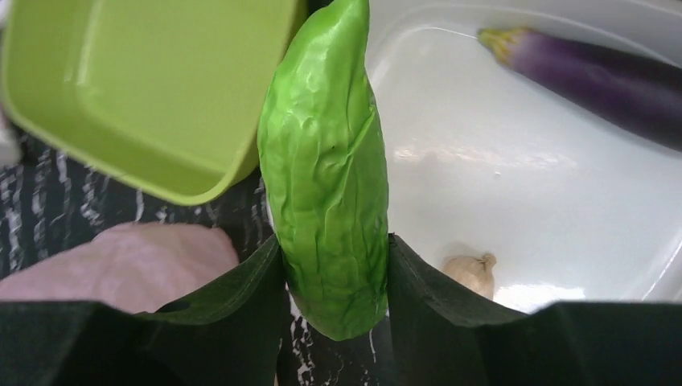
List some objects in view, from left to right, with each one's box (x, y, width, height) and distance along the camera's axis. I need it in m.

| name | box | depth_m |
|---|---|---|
| pink cloth | [0, 223, 239, 90] | 0.265 |
| green plastic container | [2, 0, 304, 205] | 0.435 |
| white plastic tray | [367, 0, 315, 311] | 0.307 |
| purple eggplant | [478, 27, 204, 123] | 0.254 |

